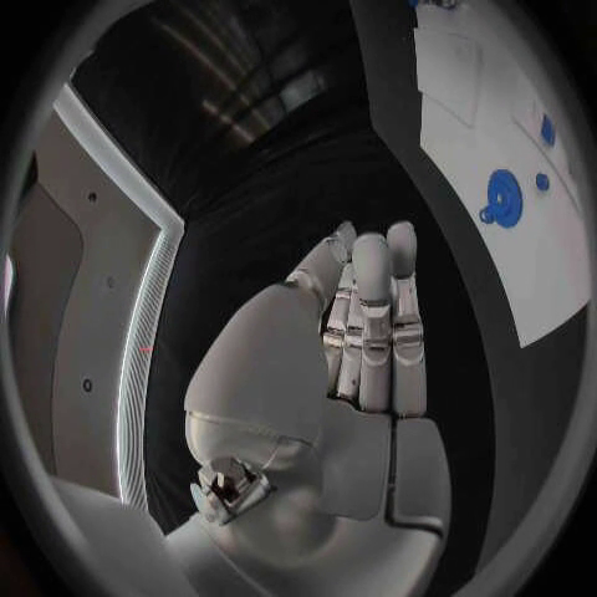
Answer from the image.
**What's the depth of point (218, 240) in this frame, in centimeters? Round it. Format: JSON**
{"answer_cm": 104}

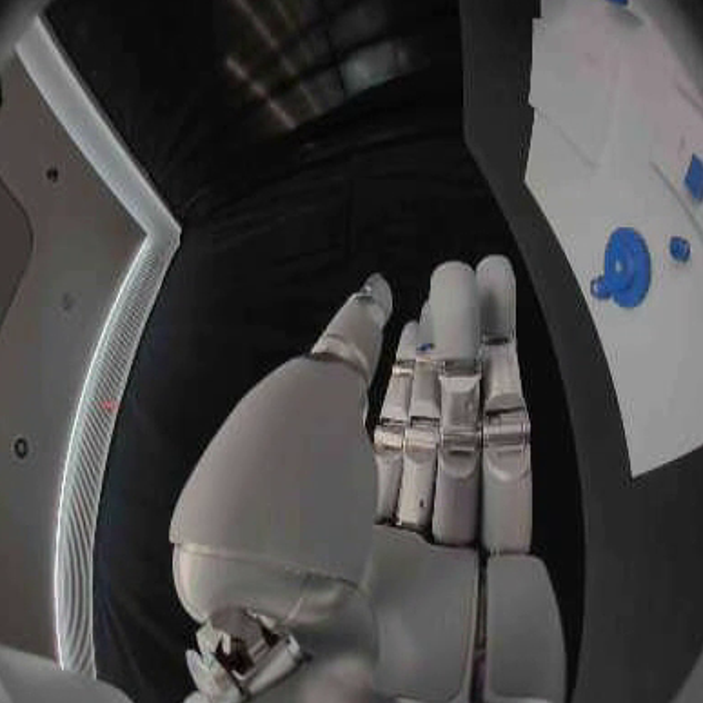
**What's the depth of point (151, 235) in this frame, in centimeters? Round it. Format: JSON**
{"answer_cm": 121}

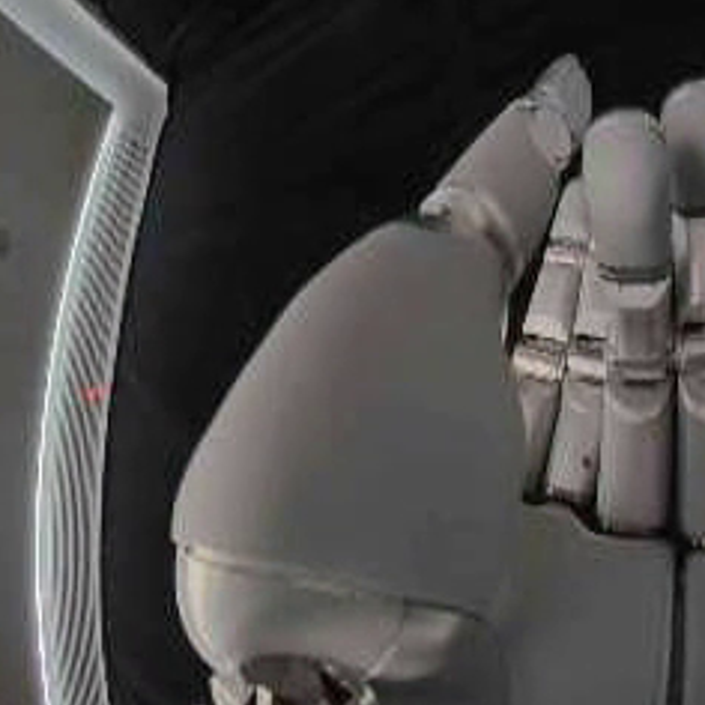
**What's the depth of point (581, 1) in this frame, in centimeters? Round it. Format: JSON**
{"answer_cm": 54}

